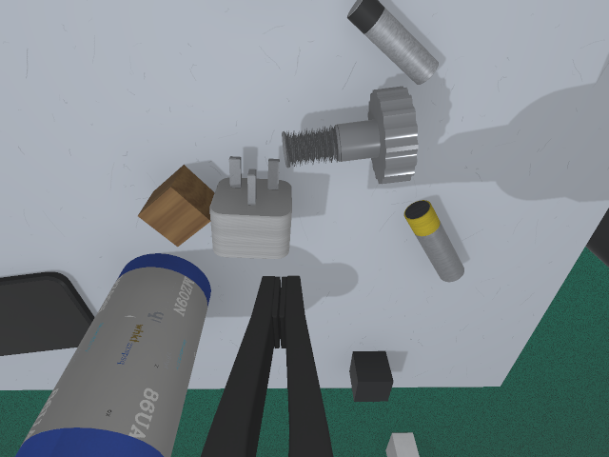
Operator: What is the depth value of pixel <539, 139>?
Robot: 21.8 cm
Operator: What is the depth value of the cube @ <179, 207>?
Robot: 20.2 cm
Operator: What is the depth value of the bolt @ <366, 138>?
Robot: 18.0 cm
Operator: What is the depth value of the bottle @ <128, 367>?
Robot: 18.4 cm
